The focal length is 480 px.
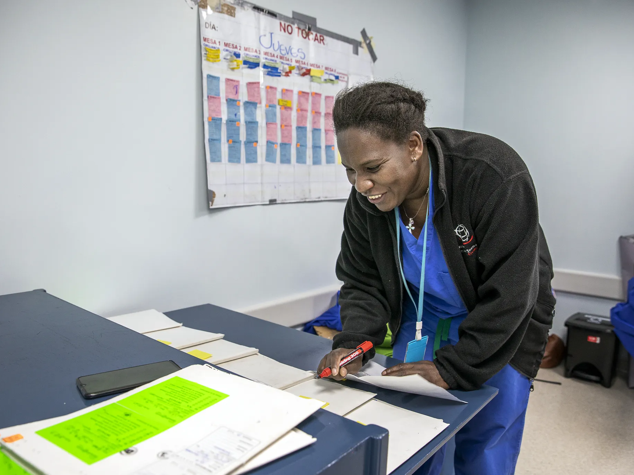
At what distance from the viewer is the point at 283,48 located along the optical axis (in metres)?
2.18

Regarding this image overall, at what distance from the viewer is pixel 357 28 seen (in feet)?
8.50

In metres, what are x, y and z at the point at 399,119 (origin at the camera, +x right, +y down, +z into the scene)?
(0.20, -0.29, 1.16)

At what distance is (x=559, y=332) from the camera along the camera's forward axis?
3355mm

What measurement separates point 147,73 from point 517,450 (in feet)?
5.65

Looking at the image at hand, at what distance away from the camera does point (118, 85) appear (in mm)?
1652

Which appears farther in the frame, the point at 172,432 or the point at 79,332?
the point at 79,332

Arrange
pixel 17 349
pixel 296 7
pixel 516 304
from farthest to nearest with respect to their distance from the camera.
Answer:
pixel 296 7
pixel 516 304
pixel 17 349

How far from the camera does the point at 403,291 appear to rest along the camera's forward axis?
4.66ft

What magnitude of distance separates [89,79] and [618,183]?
3.09 meters

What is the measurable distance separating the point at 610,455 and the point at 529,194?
172 cm

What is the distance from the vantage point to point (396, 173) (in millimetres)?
1177

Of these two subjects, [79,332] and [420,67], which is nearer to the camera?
[79,332]

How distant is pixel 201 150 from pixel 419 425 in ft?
4.49

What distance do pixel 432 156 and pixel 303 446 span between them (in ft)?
2.88

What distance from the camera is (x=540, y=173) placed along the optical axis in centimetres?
341

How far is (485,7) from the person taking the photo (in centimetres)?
354

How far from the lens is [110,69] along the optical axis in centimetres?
163

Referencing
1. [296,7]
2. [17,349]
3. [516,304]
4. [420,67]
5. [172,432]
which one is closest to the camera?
[172,432]

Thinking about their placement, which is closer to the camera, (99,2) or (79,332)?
(79,332)

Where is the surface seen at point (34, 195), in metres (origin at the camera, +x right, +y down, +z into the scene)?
(-0.89, -0.13, 1.48)

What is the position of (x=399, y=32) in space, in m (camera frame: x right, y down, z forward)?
(0.50, -1.23, 2.89)

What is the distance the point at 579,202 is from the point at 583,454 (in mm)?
1711
